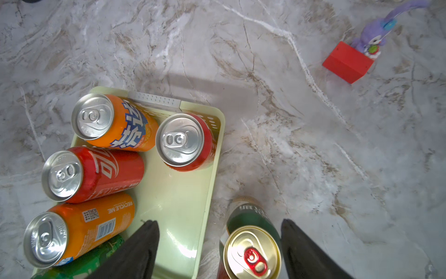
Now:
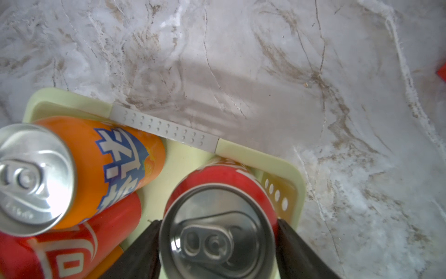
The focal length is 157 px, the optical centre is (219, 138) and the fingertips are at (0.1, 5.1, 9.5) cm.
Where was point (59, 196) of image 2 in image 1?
[106, 123]
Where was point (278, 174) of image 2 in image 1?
[211, 114]
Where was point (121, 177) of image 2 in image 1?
[132, 123]
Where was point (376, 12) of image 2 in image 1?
[281, 35]
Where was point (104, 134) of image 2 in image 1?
[125, 101]
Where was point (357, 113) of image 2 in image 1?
[278, 93]
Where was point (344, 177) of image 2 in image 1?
[275, 134]
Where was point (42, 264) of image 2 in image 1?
[94, 159]
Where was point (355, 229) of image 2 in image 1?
[287, 169]
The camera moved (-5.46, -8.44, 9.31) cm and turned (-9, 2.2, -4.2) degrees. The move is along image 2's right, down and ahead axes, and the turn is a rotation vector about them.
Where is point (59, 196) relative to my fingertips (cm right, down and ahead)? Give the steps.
In image 1: (106, 123)
Lens distortion: small
Without the rotation = (106, 123) rotated by (9, -2.2, 4.2) degrees = (95, 88)
Parallax in y = 88 - 196 = -108 px
Pixels from centre = 88 - 138 = -50 px
Depth = (focal length * move down - pixels from centre * move ahead) / parallax = (157 * (-8.44) - (-50) * 9.31) / (-108) = (-1325.08 - (-465.5)) / (-108) = -859.58 / (-108) = 8.0 cm
Right of the camera ~ -8.2 cm
Down from the camera ~ 2.7 cm
From the fingertips = (right, down, depth) - fingertips = (-8.2, 2.7, 8.0) - (0.1, 5.1, 9.5) = (-8.3, -2.4, -1.5) cm
Between the fingers? no
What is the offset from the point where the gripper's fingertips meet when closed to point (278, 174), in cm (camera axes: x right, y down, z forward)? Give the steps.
In image 1: (211, 114)
Lens distortion: small
Without the rotation = (211, 114) rotated by (9, -2.2, 4.2) degrees = (207, 87)
Parallax in y = 87 - 174 = -87 px
Pixels from centre = 87 - 138 = -51 px
Depth = (focal length * move down - pixels from centre * move ahead) / parallax = (157 * (-8.44) - (-51) * 9.31) / (-87) = (-1325.08 - (-474.81)) / (-87) = -850.27 / (-87) = 9.8 cm
Right of the camera ~ 3.7 cm
Down from the camera ~ 2.1 cm
From the fingertips = (right, down, depth) - fingertips = (3.7, 2.1, 9.8) - (0.1, 5.1, 9.5) = (3.6, -3.0, 0.3) cm
Between the fingers? no
